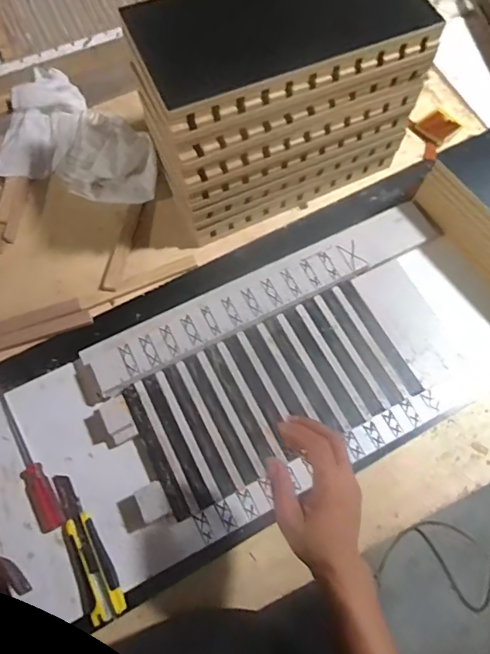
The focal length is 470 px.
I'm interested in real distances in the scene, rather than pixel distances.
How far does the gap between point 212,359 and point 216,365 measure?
0.011 meters

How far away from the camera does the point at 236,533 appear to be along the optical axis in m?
0.586

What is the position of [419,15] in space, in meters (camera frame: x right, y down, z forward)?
(0.226, -0.404, 0.603)

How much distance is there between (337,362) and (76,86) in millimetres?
675

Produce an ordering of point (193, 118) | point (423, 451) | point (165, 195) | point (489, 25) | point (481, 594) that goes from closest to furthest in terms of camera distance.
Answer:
point (193, 118)
point (423, 451)
point (165, 195)
point (489, 25)
point (481, 594)

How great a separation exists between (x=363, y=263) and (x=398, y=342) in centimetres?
12.6

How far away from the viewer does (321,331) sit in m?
0.660

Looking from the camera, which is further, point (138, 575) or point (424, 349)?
point (424, 349)

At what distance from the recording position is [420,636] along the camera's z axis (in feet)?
4.007

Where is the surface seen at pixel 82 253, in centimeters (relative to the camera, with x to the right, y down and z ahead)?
(-25.5, -11.6, 73.0)

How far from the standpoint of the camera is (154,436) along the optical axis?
60.1cm

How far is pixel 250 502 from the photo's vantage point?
590mm

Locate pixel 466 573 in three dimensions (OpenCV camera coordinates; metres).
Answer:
(0.618, 0.689, 1.300)

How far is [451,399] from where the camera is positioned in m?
0.640

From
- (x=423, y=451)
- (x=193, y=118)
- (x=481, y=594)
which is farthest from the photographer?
(x=481, y=594)

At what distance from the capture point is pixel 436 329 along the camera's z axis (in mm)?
655

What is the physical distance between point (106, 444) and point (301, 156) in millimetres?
485

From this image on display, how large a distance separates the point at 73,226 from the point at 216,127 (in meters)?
0.317

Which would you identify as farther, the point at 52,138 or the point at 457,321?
the point at 52,138

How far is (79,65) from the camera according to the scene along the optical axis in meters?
0.838

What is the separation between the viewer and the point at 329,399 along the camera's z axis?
24.69 inches

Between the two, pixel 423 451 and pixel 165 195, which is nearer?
pixel 423 451

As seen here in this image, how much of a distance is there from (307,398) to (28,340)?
0.410 meters
